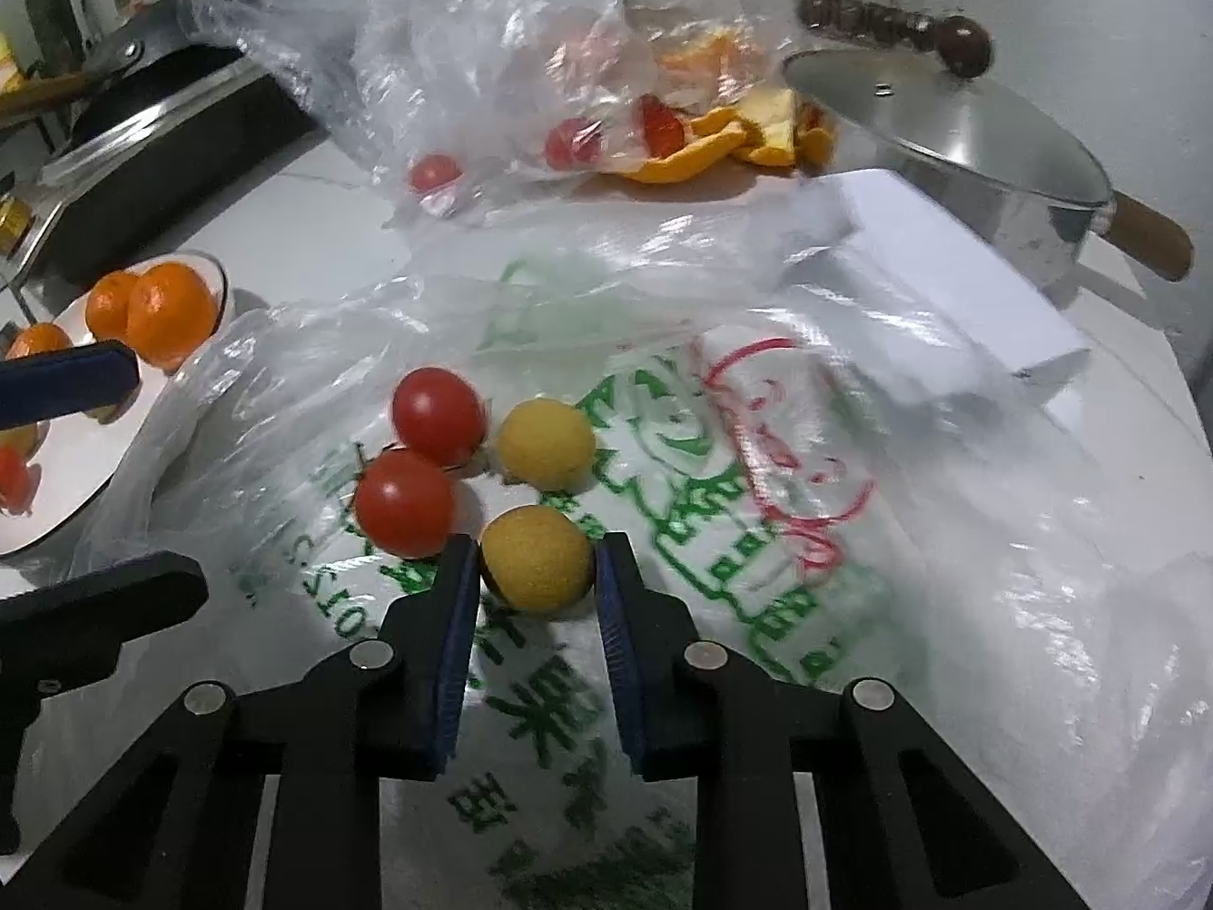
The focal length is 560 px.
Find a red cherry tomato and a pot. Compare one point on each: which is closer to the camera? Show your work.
Red cherry tomato: pixel (404, 495), depth ≈ 13.2 cm
Pot: pixel (969, 142), depth ≈ 16.5 cm
Compare the depths: 13.2 < 16.5
Closer: red cherry tomato
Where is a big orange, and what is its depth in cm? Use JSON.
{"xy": [172, 306], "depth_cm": 18.4}
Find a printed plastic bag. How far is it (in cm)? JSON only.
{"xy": [434, 3], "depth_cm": 21.9}
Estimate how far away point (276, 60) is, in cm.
31.0
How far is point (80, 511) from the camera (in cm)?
13.1
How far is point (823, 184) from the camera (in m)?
0.10
